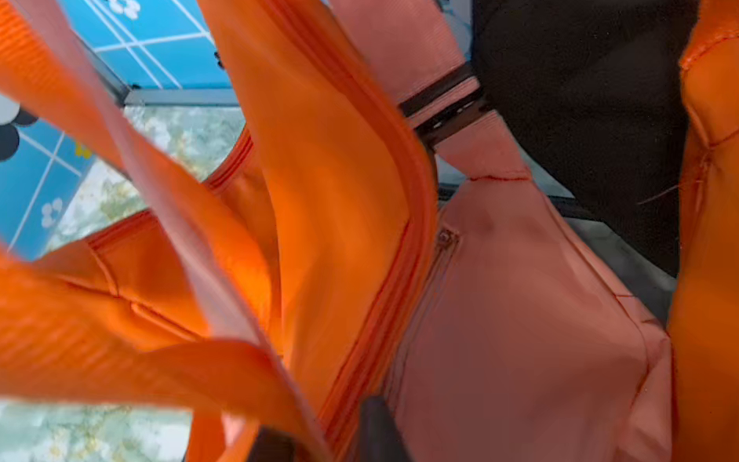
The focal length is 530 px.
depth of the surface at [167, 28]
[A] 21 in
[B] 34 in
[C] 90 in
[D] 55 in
[A]
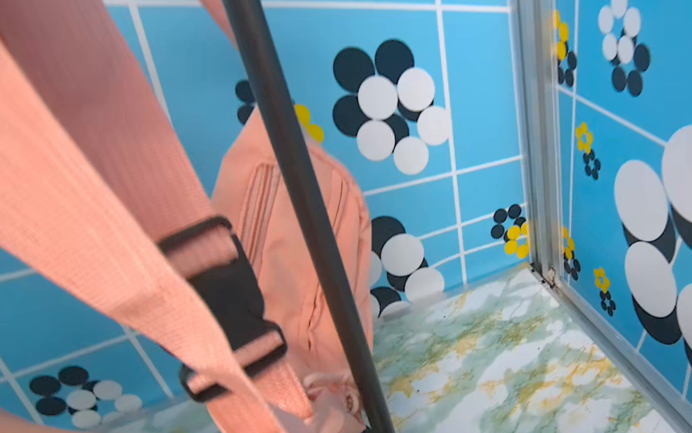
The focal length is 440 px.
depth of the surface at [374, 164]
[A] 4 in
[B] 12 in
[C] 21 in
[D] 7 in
[C]
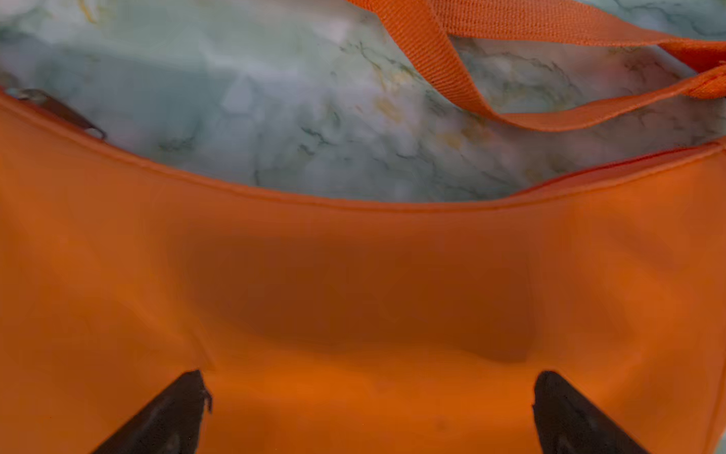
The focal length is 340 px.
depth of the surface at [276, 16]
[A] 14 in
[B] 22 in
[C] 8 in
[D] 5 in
[D]
